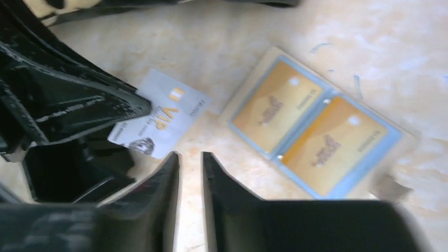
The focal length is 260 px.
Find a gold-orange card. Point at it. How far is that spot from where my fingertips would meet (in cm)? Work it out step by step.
Where the fingertips would meet: pixel (192, 156), depth ≈ 14.9 cm
Gold-orange card: pixel (284, 97), depth ≈ 26.5 cm
Ahead = object depth − fingertip depth = 26.5 − 14.9 = 11.6 cm
Right of the fingertips ≈ 9.3 cm
Down from the fingertips ≈ -4.5 cm
Straight-line distance = √(ahead² + right² + down²) = √(11.6² + 9.3² + (-4.5)²) = 15.5 cm
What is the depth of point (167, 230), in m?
0.075
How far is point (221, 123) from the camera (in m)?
0.302
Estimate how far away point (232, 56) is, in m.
0.299
